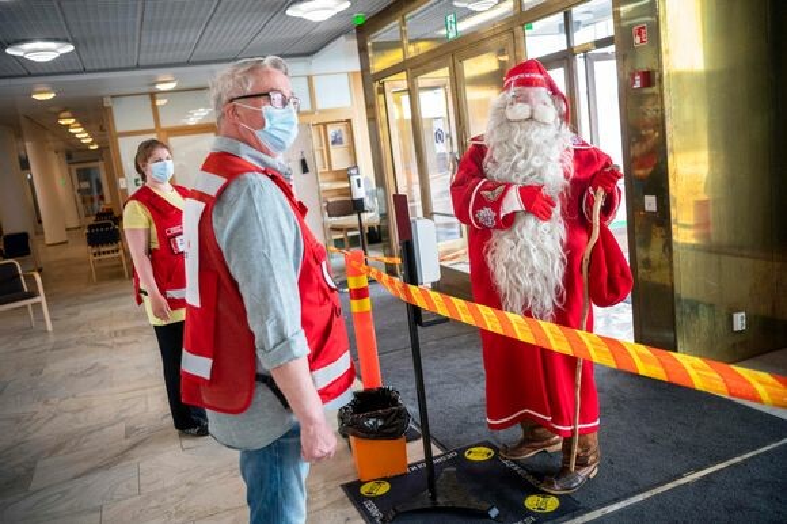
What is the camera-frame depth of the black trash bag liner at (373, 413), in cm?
277.3
